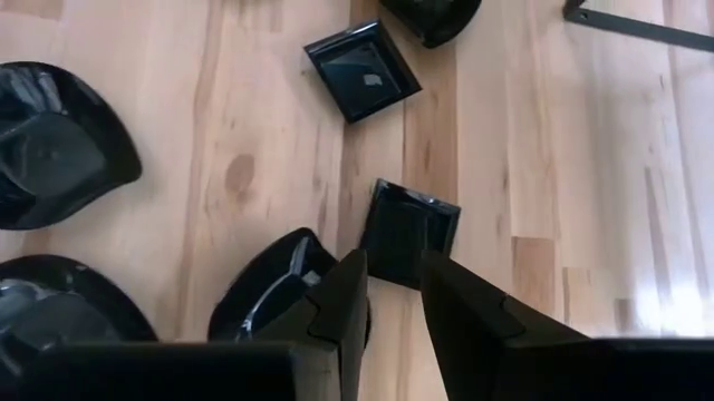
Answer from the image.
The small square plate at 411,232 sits 23.9 cm from the camera.
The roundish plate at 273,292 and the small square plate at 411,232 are 9.4 cm apart.
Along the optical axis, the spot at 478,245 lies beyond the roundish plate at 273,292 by 5.6 cm.
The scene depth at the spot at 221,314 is 19.4 cm.
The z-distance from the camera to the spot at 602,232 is 29.1 cm.
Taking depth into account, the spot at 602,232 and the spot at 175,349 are 33.2 cm apart.
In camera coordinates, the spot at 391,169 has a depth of 25.7 cm.
